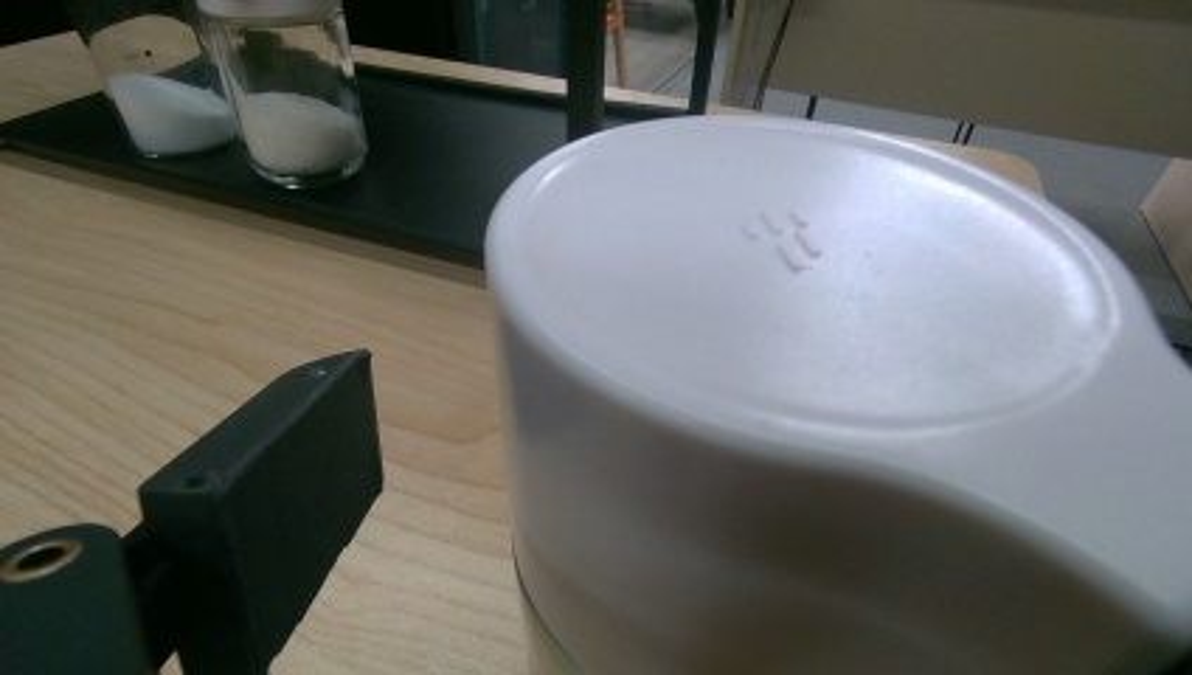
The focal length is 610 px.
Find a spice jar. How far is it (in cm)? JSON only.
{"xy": [279, 37], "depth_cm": 26.3}
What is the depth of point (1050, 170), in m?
1.933
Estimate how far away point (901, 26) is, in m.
1.263
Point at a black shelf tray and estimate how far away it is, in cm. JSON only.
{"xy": [462, 133], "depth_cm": 37.3}
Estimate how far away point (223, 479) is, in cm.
6.1
